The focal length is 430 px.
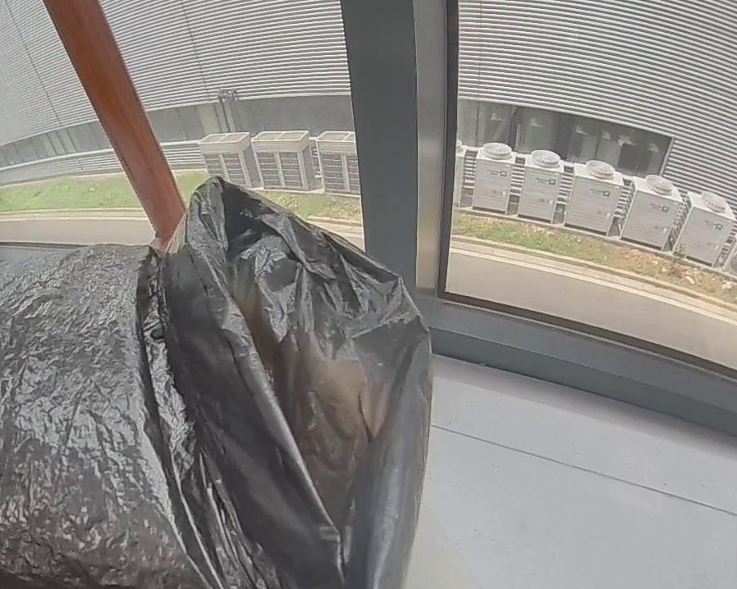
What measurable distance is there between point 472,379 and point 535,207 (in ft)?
0.89

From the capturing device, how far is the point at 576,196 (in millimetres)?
570

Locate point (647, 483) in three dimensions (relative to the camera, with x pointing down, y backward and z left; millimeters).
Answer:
(240, -515, -405)

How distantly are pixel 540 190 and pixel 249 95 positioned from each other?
0.44 metres

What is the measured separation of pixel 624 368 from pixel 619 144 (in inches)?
12.57

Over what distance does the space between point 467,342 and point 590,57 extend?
1.393 ft

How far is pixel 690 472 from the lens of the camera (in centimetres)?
52.3

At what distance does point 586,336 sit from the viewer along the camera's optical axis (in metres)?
0.66

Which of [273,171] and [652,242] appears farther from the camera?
[273,171]

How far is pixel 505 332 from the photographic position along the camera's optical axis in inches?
26.26

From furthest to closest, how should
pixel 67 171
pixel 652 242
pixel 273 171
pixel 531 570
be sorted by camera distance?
1. pixel 67 171
2. pixel 273 171
3. pixel 652 242
4. pixel 531 570

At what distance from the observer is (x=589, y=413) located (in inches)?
23.93

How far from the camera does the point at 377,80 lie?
15.82 inches

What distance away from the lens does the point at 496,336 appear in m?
0.66

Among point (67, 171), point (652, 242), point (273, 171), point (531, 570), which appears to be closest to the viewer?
point (531, 570)

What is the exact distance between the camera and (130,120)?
0.761 feet

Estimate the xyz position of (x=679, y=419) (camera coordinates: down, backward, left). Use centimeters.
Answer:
(16.7, -59.1, -50.4)

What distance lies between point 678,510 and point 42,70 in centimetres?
132.9

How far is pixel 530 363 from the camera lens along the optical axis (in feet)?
2.13

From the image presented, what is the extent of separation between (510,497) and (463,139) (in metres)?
0.48

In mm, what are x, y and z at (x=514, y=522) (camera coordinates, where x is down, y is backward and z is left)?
(279, -483, -195)

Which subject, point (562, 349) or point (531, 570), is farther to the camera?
point (562, 349)

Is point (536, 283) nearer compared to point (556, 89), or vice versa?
point (556, 89)
